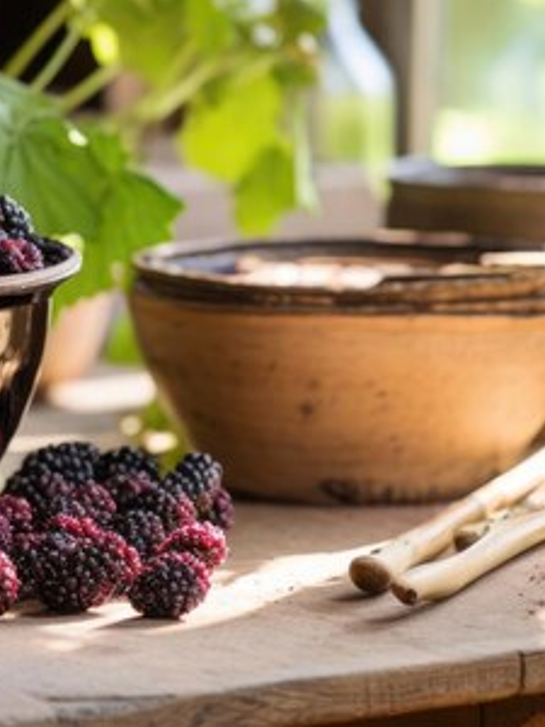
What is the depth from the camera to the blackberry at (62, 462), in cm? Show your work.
Edges: (24, 457), (97, 462)
Real size across the line of sight: about 2.7 cm
Apparent size = sqrt((97 - 24)^2 + (462 - 457)^2) = 73 px
Focal length: about 3850 px
Distance from the camera = focal length * real size / apparent size = 3850 * 2.7 / 73 = 142.4 cm
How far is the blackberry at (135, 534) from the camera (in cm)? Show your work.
Edges: (115, 515), (155, 552)
Real size across the line of sight: about 1.9 cm
Apparent size = sqrt((155 - 115)^2 + (552 - 515)^2) = 54 px
Distance from the camera = focal length * real size / apparent size = 3850 * 1.9 / 54 = 135.5 cm
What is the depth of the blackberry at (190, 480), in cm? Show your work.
Edges: (178, 460), (218, 491)
Real size across the line of sight: about 1.9 cm
Apparent size = sqrt((218 - 178)^2 + (491 - 460)^2) = 51 px
Distance from the camera = focal length * real size / apparent size = 3850 * 1.9 / 51 = 143.4 cm
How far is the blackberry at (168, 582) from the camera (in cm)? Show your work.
Edges: (128, 587), (211, 587)
Real size across the line of sight: about 2.8 cm
Apparent size = 211 - 128 = 83 px
Distance from the camera = focal length * real size / apparent size = 3850 * 2.8 / 83 = 129.9 cm
